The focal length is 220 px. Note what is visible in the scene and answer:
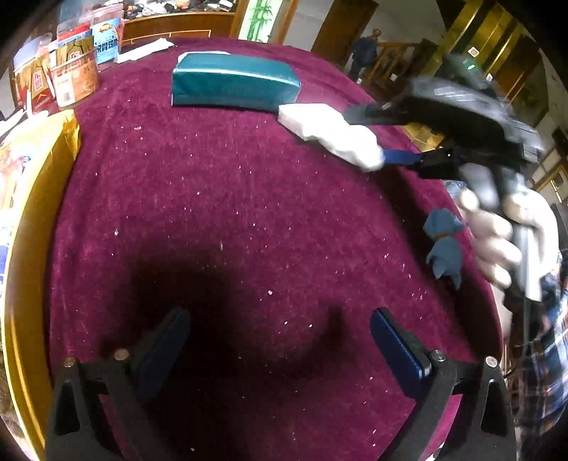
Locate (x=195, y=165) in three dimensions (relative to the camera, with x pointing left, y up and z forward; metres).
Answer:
(0.071, 0.067, 0.165)

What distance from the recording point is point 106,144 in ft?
0.480

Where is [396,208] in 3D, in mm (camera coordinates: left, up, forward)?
(-130, 41, 220)

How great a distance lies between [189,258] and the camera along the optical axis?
5.08 inches

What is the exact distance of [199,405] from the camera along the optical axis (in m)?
0.090

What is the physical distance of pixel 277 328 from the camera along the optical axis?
0.411 feet

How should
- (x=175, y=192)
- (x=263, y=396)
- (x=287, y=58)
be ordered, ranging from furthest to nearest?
(x=287, y=58) → (x=175, y=192) → (x=263, y=396)

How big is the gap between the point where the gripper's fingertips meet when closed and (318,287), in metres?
0.032

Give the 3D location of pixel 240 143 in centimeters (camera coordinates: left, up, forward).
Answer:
(3.8, 9.8, 19.3)

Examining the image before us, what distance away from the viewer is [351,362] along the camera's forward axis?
12.7 cm

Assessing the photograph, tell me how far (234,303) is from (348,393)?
0.318ft

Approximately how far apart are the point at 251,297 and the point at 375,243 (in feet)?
0.397

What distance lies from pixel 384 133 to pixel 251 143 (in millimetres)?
265

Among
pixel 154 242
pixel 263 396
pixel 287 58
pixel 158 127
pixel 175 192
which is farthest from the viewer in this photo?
pixel 287 58

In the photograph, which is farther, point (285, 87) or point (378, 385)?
point (285, 87)

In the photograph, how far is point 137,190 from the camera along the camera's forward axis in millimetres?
138

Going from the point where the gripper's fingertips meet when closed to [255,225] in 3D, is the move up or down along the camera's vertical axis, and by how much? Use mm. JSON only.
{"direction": "up", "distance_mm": 49}

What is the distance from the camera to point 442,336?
0.520 feet

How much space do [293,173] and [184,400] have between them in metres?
0.193

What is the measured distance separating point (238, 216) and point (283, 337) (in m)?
0.088

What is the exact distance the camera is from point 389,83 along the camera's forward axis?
2.192m

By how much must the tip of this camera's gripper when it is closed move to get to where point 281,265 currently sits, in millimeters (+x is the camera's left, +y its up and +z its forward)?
(-1, 21, 16)

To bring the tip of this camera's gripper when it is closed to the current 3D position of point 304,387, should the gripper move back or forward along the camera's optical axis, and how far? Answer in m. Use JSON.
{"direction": "back", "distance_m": 0.019}

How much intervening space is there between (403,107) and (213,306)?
180mm

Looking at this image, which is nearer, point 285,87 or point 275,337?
point 275,337

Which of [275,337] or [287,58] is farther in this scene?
[287,58]

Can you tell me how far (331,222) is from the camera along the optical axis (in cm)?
17.8
